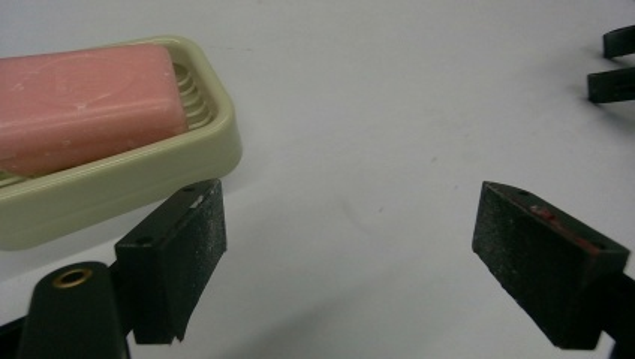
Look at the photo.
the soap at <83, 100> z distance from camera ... 13.5 cm
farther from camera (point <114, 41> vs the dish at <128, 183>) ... point <114, 41>
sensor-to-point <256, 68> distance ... 23.1 cm
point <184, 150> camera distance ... 14.9 cm
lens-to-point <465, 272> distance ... 16.3 cm
